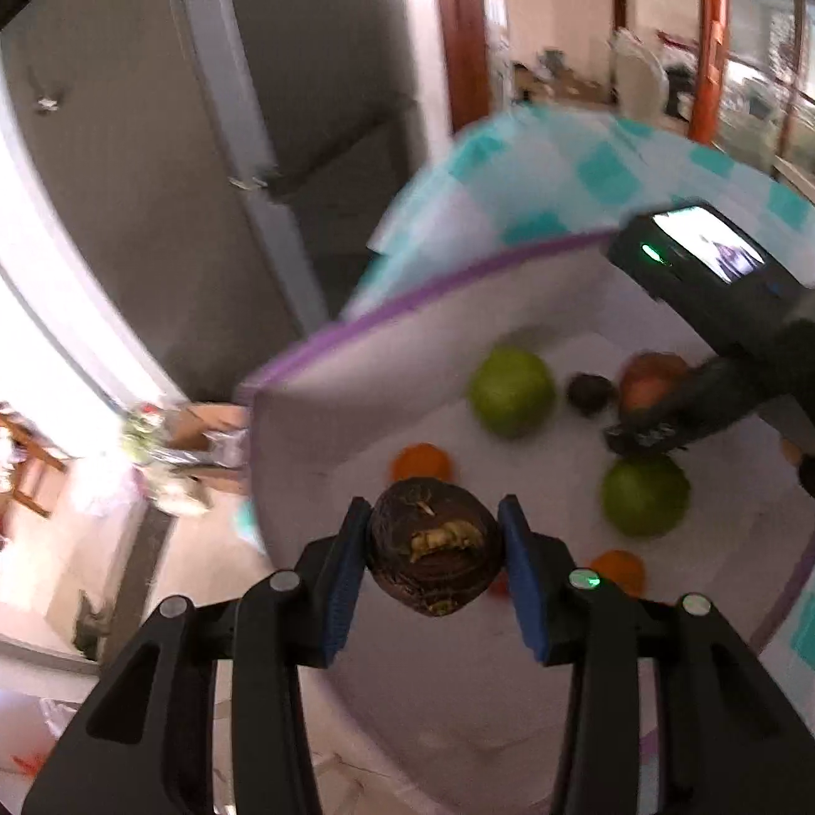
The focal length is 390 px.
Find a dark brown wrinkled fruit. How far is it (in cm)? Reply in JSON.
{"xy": [436, 547], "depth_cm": 9.9}
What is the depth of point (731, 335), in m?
0.109
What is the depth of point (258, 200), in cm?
42.7
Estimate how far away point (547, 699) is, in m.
0.183
